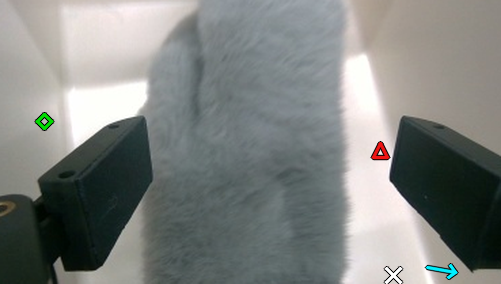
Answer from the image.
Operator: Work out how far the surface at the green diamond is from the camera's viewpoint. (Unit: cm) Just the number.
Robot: 16.3
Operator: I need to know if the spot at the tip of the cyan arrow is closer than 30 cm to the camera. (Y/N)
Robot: Y
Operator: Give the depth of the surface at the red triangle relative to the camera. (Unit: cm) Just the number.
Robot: 21.0
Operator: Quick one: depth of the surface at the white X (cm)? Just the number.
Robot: 18.9
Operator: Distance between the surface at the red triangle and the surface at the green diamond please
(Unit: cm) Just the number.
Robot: 21.4
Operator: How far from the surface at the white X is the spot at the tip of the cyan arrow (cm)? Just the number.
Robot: 4.1
